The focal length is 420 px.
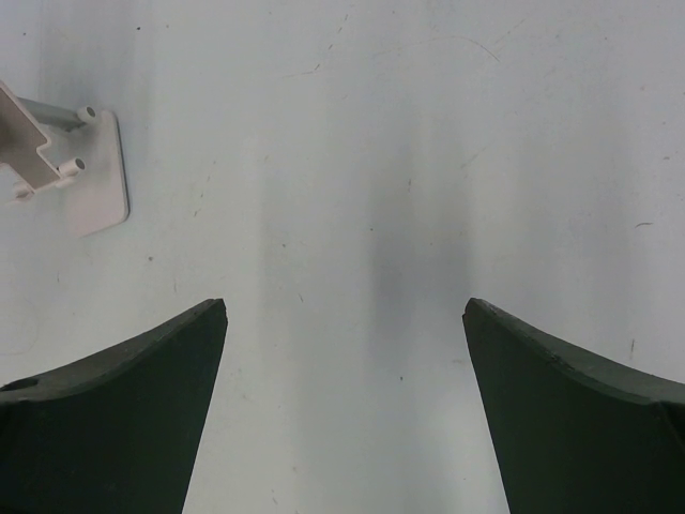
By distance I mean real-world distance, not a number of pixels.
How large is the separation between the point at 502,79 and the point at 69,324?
0.416 m

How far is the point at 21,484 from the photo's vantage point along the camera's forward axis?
2.40 inches

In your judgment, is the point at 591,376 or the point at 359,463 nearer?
the point at 591,376

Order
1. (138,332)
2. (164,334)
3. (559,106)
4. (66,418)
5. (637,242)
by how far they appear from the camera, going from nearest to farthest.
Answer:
1. (66,418)
2. (164,334)
3. (637,242)
4. (559,106)
5. (138,332)

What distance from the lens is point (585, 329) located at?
10.32 inches

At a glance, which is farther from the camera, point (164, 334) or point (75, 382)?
point (164, 334)

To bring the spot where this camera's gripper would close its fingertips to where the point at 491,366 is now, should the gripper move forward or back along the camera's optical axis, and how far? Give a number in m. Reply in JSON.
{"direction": "back", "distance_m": 0.027}

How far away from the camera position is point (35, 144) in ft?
1.010

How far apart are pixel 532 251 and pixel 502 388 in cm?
18.5

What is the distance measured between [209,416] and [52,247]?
226mm

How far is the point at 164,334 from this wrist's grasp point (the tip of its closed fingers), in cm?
6.3

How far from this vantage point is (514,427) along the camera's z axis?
0.347 feet

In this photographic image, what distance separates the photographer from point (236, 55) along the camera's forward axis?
35.9 centimetres

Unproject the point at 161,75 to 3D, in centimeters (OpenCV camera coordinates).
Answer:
(-17.1, -16.9, 38.0)

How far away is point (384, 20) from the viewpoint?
32.3cm

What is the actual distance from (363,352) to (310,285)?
0.063 meters

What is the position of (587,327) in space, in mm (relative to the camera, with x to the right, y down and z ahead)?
(151, 42, 262)

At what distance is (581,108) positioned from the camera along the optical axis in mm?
276

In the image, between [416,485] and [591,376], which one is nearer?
[591,376]

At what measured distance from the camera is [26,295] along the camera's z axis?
1.297 ft

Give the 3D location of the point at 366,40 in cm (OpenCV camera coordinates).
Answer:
(1.5, -17.2, 32.5)

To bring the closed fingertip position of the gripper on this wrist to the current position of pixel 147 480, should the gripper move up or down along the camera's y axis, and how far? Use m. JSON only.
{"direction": "down", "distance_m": 0.032}

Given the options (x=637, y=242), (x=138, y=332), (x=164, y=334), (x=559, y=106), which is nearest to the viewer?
(x=164, y=334)

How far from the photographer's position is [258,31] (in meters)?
0.355

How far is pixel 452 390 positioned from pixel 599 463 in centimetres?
21.9

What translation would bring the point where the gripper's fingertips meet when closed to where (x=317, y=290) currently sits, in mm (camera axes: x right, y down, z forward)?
(-21, 6, 165)

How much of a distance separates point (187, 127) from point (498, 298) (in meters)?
0.291
